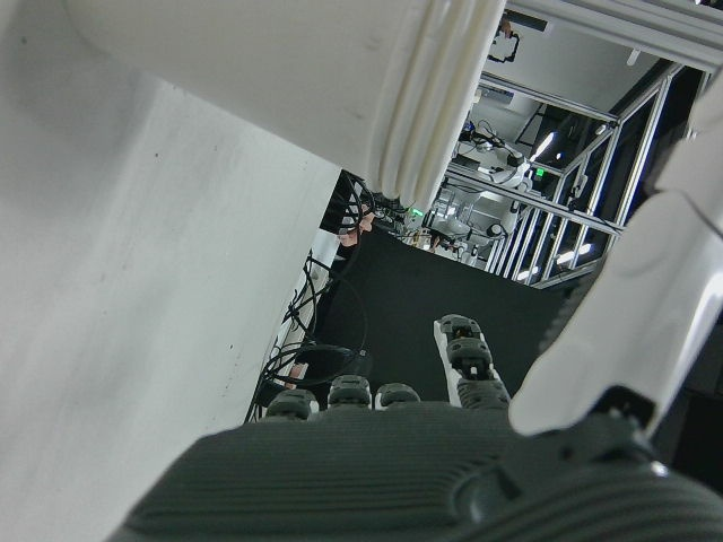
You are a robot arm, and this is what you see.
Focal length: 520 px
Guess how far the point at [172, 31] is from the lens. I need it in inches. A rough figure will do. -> 6
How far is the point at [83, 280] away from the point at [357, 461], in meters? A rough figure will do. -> 0.18
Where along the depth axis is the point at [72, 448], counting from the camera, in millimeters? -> 253
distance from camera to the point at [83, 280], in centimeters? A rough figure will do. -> 21
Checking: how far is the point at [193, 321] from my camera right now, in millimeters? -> 343
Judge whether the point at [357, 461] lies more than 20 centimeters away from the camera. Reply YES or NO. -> NO
